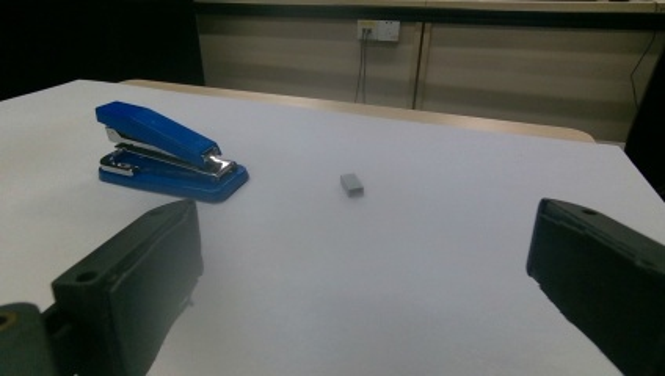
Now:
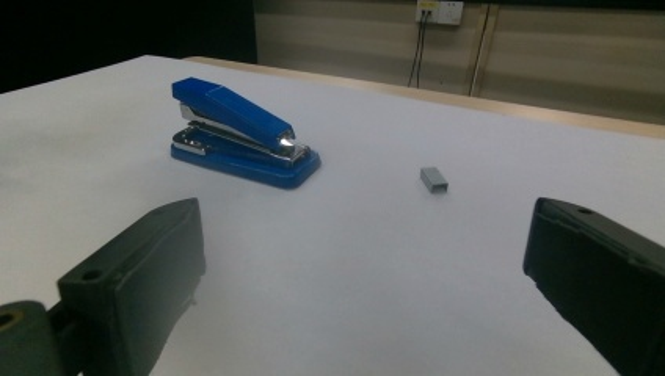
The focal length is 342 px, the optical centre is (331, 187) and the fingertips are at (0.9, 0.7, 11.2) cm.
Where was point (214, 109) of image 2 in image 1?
[140, 131]
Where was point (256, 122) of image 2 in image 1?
[181, 142]
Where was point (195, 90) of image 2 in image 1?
[120, 113]
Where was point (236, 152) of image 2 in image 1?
[164, 171]
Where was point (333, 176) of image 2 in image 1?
[259, 188]
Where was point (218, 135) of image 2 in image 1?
[146, 156]
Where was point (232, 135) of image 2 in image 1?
[160, 155]
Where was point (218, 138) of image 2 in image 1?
[147, 159]
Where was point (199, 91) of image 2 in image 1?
[125, 114]
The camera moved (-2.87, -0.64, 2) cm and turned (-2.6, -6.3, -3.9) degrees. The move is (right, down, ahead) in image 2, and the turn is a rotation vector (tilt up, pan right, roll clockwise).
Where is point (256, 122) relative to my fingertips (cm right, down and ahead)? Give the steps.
Same point in image 1: (181, 142)
Lens distortion: small
Corrected for the turn = (181, 142) rotated by (2.6, 6.3, 3.9) degrees = (227, 120)
Parallax in x = 227 - 256 = -29 px
Pixels from centre = 227 - 331 = -104 px
Depth = (focal length * move right - pixels from centre * move ahead) / parallax = (342 * (-2.87) - (-104) * 2) / (-29) = (-981.54 - (-208)) / (-29) = -773.54 / (-29) = 26.7 cm
Right of the camera = (x - centre x) * depth / focal length = (256 - 331) * 26.7 / 342 = -5.9 cm
Down from the camera = (y - centre y) * depth / focal length = (122 - 187) * 26.7 / 342 = -5.1 cm
Offset = (right, down, depth) - fingertips = (-5.9, -5.1, 26.7) - (0.9, 0.7, 11.2) = (-6.8, -5.8, 15.5) cm
Between the fingers? no
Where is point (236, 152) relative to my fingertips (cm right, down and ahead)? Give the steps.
Same point in image 1: (164, 171)
Lens distortion: small
Corrected for the turn = (164, 171) rotated by (2.6, 6.3, 3.9) degrees = (210, 147)
Parallax in x = 210 - 236 = -26 px
Pixels from centre = 210 - 331 = -121 px
Depth = (focal length * move right - pixels from centre * move ahead) / parallax = (342 * (-2.87) - (-121) * 2) / (-26) = (-981.54 - (-242)) / (-26) = -739.54 / (-26) = 28.4 cm
Right of the camera = (x - centre x) * depth / focal length = (236 - 331) * 28.4 / 342 = -7.9 cm
Down from the camera = (y - centre y) * depth / focal length = (152 - 187) * 28.4 / 342 = -2.9 cm
Offset = (right, down, depth) - fingertips = (-7.9, -2.9, 28.4) - (0.9, 0.7, 11.2) = (-8.8, -3.6, 17.2) cm
Between the fingers? no
